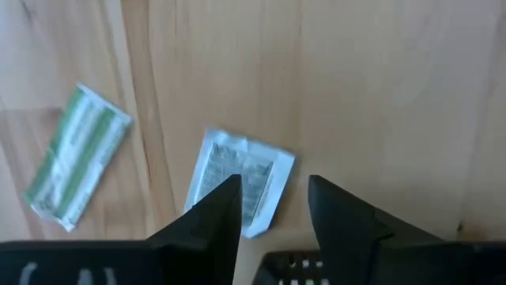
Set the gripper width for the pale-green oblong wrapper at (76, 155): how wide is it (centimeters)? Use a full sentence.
The breadth of the pale-green oblong wrapper at (76, 155) is about 3.4 centimeters.
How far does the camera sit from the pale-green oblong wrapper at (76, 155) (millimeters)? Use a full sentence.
Relative to the camera, the pale-green oblong wrapper at (76, 155) sits at a depth of 150 millimeters.
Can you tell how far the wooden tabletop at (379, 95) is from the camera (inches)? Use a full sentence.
The wooden tabletop at (379, 95) is at a depth of 5.1 inches.
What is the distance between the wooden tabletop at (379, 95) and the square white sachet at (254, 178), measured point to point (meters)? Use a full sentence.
The wooden tabletop at (379, 95) and the square white sachet at (254, 178) are 0.079 meters apart.
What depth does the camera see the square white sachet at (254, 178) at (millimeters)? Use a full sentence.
Looking through the camera, the square white sachet at (254, 178) is about 145 millimeters away.
